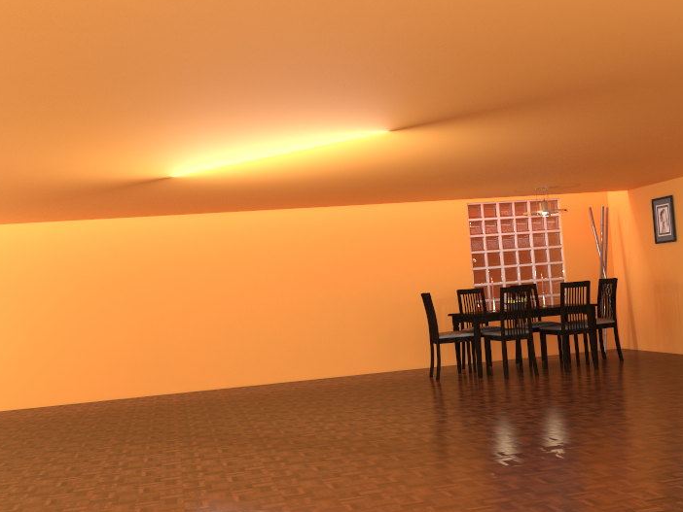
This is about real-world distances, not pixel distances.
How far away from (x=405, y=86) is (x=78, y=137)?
165 cm

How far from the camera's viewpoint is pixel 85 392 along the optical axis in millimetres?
8369

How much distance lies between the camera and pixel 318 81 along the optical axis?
3.43 m

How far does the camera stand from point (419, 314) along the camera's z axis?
29.7 feet

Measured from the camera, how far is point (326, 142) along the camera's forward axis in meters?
4.84

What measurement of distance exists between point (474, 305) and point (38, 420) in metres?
4.19

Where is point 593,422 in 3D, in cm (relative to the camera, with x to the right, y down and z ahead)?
(147, 97, 496)

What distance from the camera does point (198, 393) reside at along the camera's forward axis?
8309mm

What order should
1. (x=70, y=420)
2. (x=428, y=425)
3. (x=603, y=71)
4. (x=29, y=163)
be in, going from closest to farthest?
1. (x=603, y=71)
2. (x=29, y=163)
3. (x=428, y=425)
4. (x=70, y=420)

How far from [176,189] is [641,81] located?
3639 millimetres

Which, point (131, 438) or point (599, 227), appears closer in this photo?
point (131, 438)

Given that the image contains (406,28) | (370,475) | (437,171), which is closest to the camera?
(406,28)

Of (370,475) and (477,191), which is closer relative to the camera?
(370,475)

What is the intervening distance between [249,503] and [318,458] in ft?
3.04

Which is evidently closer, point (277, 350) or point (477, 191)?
point (477, 191)

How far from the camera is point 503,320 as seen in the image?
7.52m

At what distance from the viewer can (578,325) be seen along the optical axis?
25.2 ft

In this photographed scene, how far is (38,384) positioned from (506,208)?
16.7ft

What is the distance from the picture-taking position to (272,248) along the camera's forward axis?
8792 millimetres

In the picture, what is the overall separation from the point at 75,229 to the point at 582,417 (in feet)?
17.5

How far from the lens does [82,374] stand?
330 inches

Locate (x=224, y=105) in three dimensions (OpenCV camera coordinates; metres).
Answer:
(-0.50, -0.65, 3.75)

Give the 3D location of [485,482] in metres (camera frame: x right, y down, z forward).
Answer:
(0.63, 0.98, 3.71)
